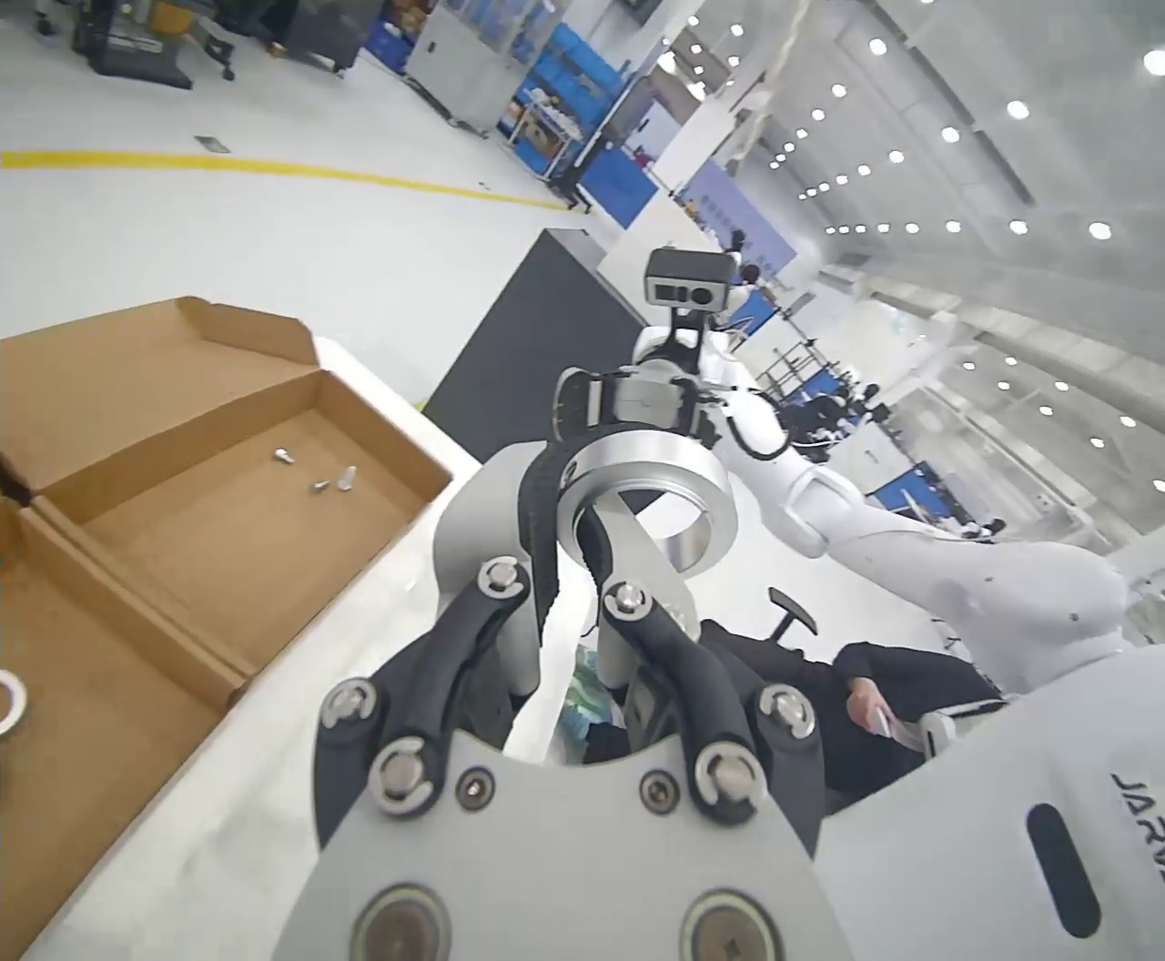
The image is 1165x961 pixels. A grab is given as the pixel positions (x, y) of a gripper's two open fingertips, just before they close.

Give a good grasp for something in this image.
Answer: [[159, 769], [189, 790]]

